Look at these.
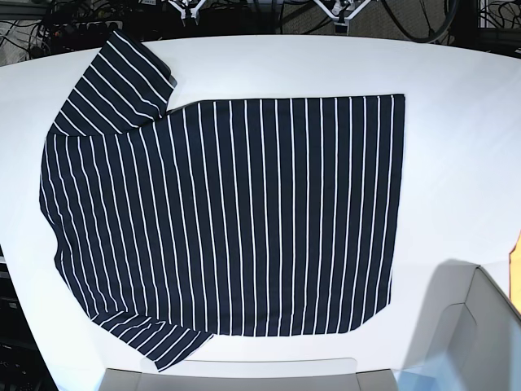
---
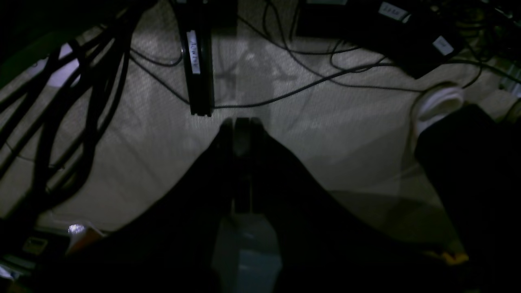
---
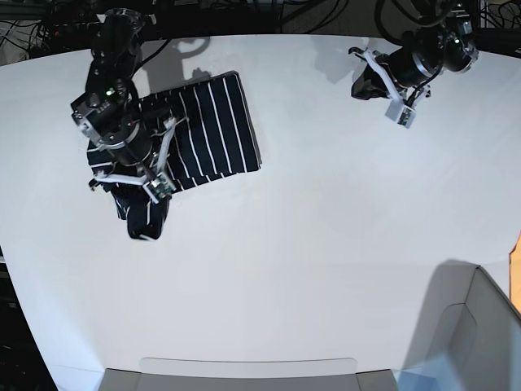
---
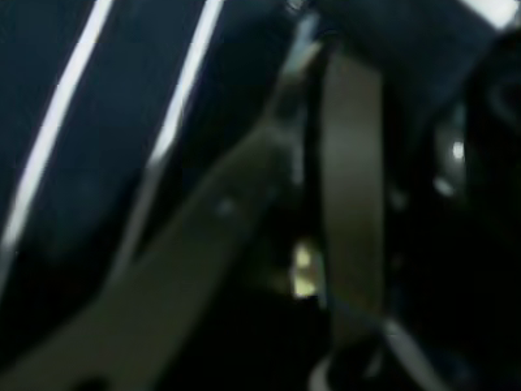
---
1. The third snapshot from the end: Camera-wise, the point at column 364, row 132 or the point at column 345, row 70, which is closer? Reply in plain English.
Between the point at column 364, row 132 and the point at column 345, row 70, the lens is nearest to the point at column 345, row 70.
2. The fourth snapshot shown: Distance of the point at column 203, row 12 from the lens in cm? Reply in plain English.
The image puts the point at column 203, row 12 at a depth of 21.1 centimeters.
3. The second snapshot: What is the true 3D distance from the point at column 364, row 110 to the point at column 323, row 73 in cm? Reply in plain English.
The point at column 323, row 73 lies at a distance from the point at column 364, row 110 of about 10.9 centimeters.
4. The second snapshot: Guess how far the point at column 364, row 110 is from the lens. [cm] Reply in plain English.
The point at column 364, row 110 has a depth from the camera of 41.1 centimeters.
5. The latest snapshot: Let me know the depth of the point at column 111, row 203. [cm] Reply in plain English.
The camera sees the point at column 111, row 203 at a depth of 21.5 centimeters.
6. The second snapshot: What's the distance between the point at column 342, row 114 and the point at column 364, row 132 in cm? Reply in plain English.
A string stretched from the point at column 342, row 114 to the point at column 364, row 132 would measure 6.5 centimeters.
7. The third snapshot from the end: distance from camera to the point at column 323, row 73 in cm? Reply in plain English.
The range from the camera to the point at column 323, row 73 is 37.4 centimeters.
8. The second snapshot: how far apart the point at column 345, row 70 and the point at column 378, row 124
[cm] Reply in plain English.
distance from the point at column 345, row 70 to the point at column 378, row 124 is roughly 13.5 centimeters
